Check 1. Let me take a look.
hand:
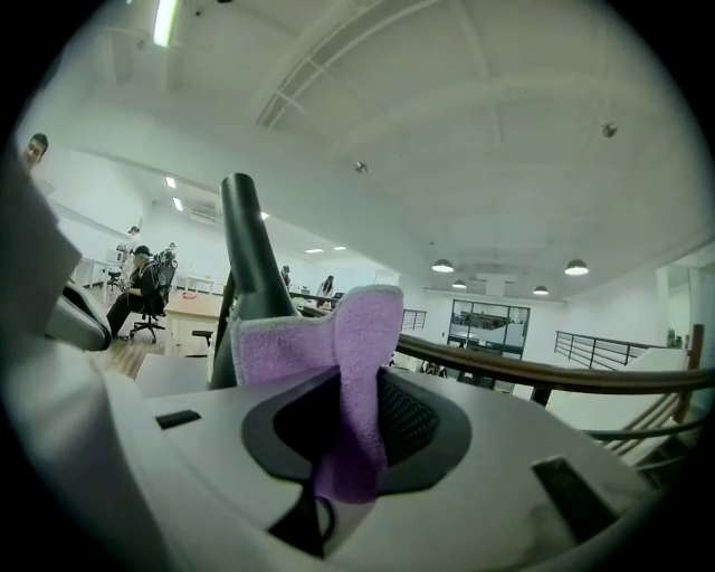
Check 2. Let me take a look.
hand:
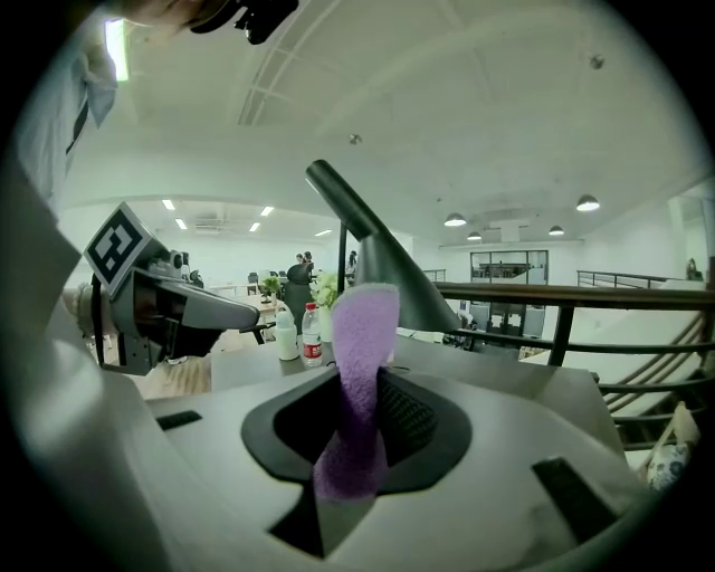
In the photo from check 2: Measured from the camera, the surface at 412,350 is 0.65 metres away.
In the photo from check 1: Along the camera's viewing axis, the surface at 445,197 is 2.91 metres out.
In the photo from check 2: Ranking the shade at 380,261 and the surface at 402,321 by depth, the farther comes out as the shade at 380,261.
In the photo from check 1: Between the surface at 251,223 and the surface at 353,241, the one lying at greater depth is the surface at 353,241.
